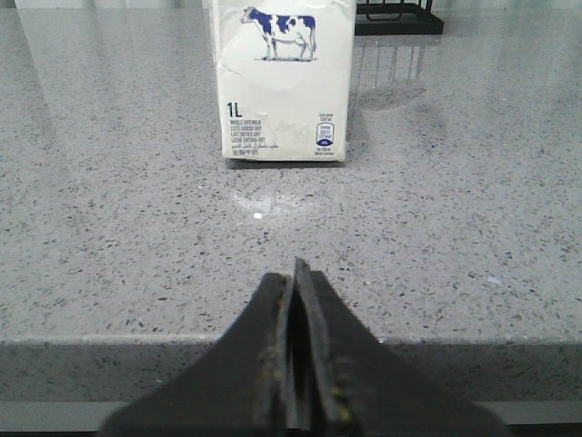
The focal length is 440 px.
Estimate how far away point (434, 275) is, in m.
0.195
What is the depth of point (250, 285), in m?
0.189
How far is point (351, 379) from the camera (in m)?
0.067
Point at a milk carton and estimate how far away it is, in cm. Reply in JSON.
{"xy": [282, 50], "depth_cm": 23.8}
